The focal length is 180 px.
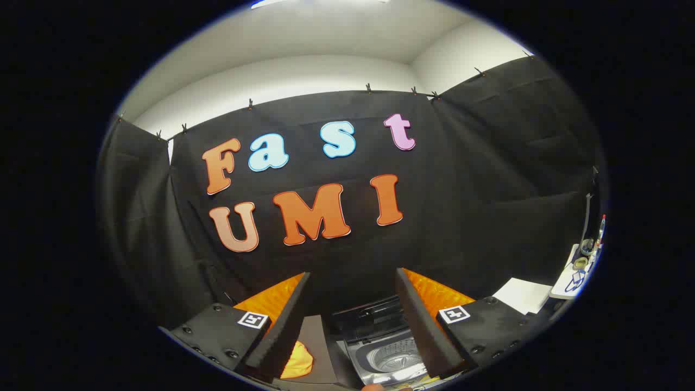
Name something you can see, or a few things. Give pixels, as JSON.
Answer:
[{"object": "small top-loading washing machine", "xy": [380, 347]}, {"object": "orange garment", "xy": [299, 363]}, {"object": "dark panel", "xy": [317, 347]}, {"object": "white shelf", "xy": [575, 275]}, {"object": "white sheet", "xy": [522, 295]}]

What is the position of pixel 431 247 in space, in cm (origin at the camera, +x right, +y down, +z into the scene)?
(56.6, 40.2, 112.1)

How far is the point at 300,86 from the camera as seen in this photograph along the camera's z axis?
3.297 ft

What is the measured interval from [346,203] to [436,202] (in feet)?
2.12

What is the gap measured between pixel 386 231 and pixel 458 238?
0.65 meters

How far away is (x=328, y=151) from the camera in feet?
3.16

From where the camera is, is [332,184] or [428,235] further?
[428,235]

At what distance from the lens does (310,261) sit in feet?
3.04

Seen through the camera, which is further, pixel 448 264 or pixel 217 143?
pixel 448 264

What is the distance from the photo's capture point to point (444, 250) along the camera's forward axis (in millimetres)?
1137

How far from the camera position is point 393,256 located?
105.5cm

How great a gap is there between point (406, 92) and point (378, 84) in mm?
258

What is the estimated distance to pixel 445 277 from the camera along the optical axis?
3.657 feet

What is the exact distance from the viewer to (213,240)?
77.4 centimetres

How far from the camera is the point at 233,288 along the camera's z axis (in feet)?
2.69

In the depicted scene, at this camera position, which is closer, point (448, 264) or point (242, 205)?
point (242, 205)

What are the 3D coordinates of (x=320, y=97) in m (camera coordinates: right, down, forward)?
(-0.214, -0.784, 0.972)

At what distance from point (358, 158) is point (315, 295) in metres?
1.02
